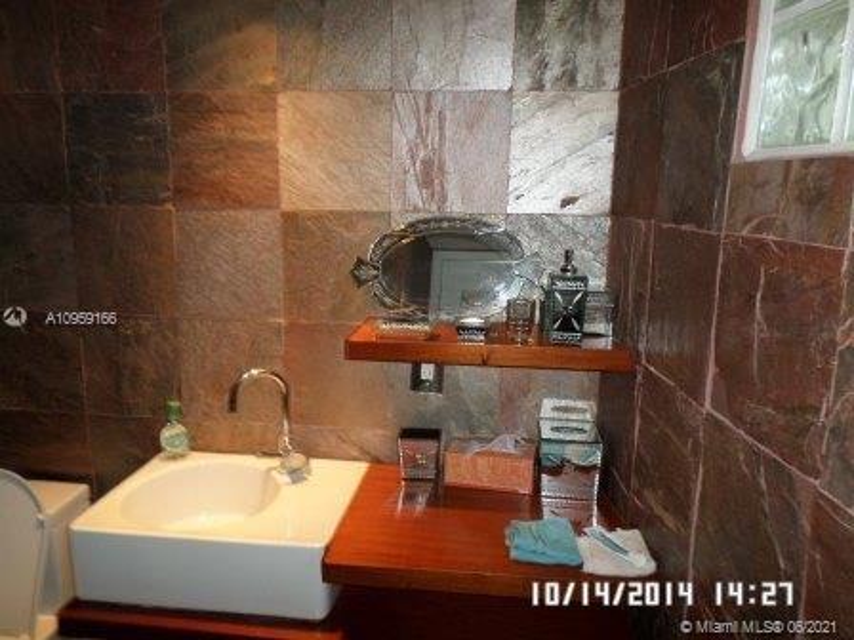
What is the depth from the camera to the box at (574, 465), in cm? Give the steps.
Edges: (537, 469), (600, 469)
Actual size across the view: about 16.4 cm
Size in the image = 600 - 537 = 63 px
Focal length: about 620 px
Depth = focal length * actual size / size in the image = 620 * 16.4 / 63 = 161.4 cm
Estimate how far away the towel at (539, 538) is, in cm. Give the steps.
Edges: (505, 541), (577, 541)
Actual size across the view: about 16.4 cm
Size in the image = 577 - 505 = 72 px
Depth = focal length * actual size / size in the image = 620 * 16.4 / 72 = 141.2 cm
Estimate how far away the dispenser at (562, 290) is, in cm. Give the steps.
Edges: (570, 248), (560, 344)
Actual size across the view: about 22.3 cm
Size in the image = sqrt((570 - 560)^2 + (344 - 248)^2) = 97 px
Depth = focal length * actual size / size in the image = 620 * 22.3 / 97 = 142.5 cm
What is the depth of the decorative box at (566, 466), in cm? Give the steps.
Edges: (595, 431), (595, 500)
Actual size across the view: about 17.9 cm
Size in the image = 500 - 431 = 69 px
Depth = focal length * actual size / size in the image = 620 * 17.9 / 69 = 160.8 cm
